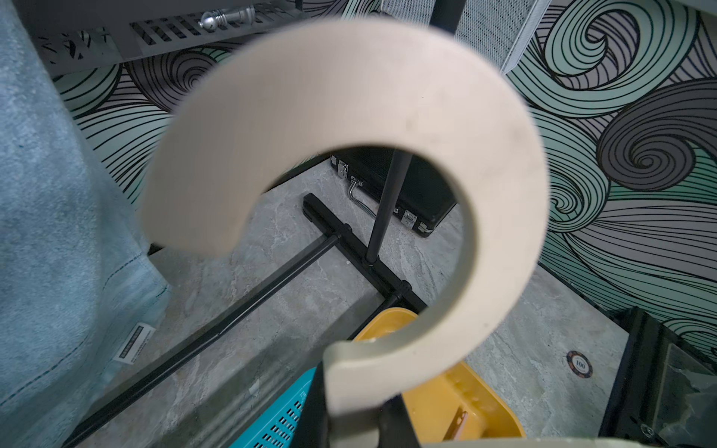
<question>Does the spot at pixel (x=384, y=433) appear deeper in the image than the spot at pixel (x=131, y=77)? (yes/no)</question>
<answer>No</answer>
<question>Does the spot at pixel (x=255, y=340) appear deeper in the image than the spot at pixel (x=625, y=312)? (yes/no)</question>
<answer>No</answer>
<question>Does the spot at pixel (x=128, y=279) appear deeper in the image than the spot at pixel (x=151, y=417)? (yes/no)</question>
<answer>No</answer>
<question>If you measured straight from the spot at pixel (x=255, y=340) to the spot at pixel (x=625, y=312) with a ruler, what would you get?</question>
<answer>Just about 74.1 cm.</answer>
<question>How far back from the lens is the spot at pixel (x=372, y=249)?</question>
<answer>Its depth is about 43.6 cm.</answer>
